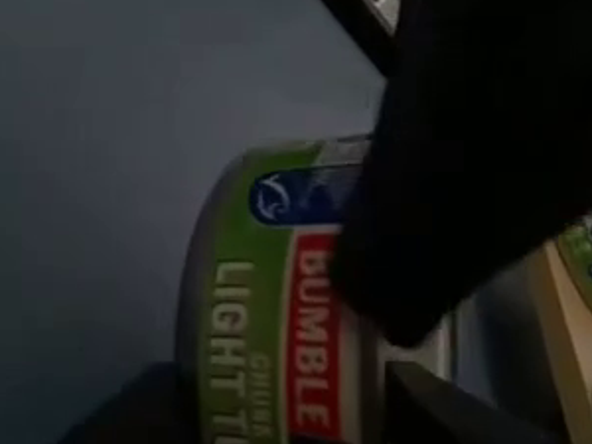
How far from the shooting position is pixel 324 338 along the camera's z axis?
8.9cm

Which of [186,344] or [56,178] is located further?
[56,178]

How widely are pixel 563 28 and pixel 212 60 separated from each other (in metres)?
0.195

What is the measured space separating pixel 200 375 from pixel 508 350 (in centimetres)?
30.7

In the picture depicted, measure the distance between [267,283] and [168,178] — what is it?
0.106 metres

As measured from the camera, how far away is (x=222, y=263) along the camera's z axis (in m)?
0.096

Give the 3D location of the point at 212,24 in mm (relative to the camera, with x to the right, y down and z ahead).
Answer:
(-34, -78, 261)

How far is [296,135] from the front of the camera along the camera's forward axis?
0.276m

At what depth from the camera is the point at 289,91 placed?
29.1 cm

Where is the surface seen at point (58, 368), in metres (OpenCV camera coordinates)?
(-0.050, 0.031, 0.129)

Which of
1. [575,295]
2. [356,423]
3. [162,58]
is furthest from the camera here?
[575,295]

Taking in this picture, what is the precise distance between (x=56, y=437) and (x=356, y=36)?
0.324m

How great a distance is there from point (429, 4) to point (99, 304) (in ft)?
0.345

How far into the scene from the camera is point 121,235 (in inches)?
6.44

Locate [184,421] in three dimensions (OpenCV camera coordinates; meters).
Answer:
(-0.018, 0.031, 0.097)

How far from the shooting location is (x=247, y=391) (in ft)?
0.297

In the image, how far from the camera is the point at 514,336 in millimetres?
387

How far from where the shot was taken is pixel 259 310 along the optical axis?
92mm

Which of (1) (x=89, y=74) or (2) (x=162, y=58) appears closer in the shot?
(1) (x=89, y=74)

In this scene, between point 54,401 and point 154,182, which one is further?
point 154,182

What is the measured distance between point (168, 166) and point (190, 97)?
1.55 inches

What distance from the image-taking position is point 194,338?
9.5cm

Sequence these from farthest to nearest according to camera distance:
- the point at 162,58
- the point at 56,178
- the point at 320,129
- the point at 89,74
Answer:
the point at 320,129 > the point at 162,58 > the point at 89,74 > the point at 56,178
